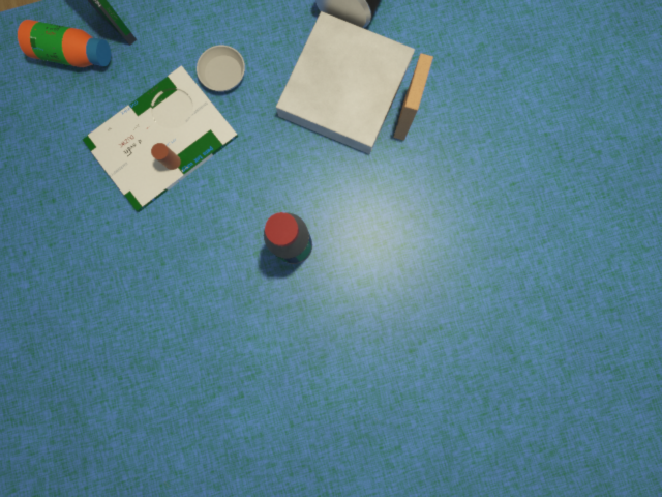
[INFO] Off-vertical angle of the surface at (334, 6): 0 degrees
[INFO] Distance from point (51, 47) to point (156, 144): 181 mm
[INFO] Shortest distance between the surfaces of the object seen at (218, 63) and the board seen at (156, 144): 8 mm
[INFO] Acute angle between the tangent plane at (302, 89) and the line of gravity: 90 degrees
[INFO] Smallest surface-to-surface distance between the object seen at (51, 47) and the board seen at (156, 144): 55 mm
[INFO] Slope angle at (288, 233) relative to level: 1 degree
